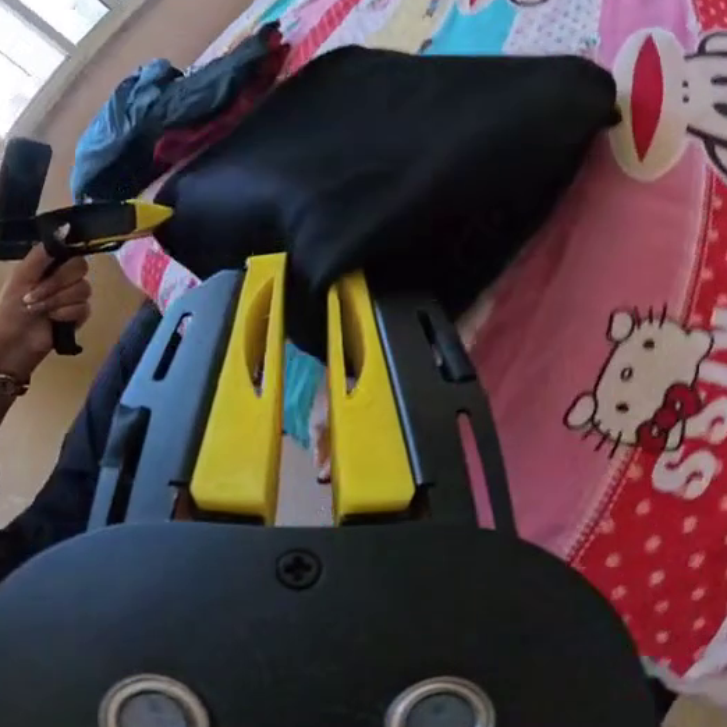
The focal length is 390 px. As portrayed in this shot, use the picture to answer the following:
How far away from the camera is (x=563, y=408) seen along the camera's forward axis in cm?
19.0

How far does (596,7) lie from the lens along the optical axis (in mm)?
240

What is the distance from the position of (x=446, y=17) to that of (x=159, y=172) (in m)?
0.531

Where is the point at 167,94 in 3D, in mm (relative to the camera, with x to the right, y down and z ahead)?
(-350, -480, 527)

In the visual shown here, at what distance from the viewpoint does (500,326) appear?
0.219m

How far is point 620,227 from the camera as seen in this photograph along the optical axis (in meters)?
0.196

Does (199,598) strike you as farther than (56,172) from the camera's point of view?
No

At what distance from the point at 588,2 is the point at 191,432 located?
0.484 metres

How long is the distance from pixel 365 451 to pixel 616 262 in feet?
0.654

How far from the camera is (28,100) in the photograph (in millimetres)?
820

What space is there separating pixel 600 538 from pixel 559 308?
12.0cm

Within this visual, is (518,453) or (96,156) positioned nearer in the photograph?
(518,453)

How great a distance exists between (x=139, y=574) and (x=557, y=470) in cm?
18.7

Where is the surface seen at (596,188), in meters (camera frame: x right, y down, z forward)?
(0.152, -0.099, 0.208)

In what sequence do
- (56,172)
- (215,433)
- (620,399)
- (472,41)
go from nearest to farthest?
(215,433), (620,399), (472,41), (56,172)

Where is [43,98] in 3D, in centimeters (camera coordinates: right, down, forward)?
(-112.1, -88.4, 83.2)

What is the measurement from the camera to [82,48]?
0.832 meters

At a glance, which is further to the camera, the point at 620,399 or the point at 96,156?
the point at 96,156

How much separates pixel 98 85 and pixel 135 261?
101.2 cm

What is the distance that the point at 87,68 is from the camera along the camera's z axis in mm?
816

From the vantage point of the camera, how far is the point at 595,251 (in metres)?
0.201

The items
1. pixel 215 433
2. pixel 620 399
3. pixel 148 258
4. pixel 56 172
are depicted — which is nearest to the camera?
pixel 215 433

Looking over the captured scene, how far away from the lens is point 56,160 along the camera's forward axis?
36.09 inches
